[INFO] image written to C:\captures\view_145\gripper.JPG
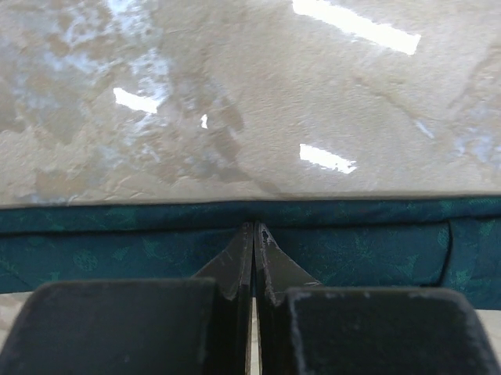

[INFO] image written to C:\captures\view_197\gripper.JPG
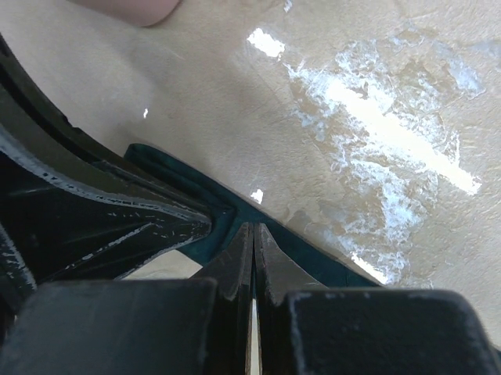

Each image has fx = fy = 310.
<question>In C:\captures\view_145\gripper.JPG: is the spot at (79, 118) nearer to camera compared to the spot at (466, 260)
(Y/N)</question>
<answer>Y.</answer>
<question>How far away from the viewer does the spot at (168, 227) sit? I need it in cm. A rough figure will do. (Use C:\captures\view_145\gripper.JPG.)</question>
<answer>Approximately 15 cm.</answer>
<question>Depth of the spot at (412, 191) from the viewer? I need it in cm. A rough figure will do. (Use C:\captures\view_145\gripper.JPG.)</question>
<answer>Approximately 14 cm.</answer>
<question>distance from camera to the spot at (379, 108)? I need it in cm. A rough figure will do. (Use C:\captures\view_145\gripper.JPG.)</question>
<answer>Approximately 13 cm.</answer>
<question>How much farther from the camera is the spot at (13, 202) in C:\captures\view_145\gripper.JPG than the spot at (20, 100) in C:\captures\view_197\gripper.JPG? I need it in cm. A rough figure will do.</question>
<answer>6 cm.</answer>
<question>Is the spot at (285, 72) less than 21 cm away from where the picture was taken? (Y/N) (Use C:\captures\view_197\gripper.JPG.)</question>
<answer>Y.</answer>
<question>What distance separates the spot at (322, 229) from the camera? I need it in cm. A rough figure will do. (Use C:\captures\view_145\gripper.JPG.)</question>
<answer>Approximately 15 cm.</answer>
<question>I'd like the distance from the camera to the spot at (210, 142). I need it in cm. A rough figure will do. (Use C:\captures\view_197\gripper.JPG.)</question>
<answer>Approximately 17 cm.</answer>
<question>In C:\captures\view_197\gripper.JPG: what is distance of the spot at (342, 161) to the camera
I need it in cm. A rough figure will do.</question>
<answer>Approximately 16 cm.</answer>
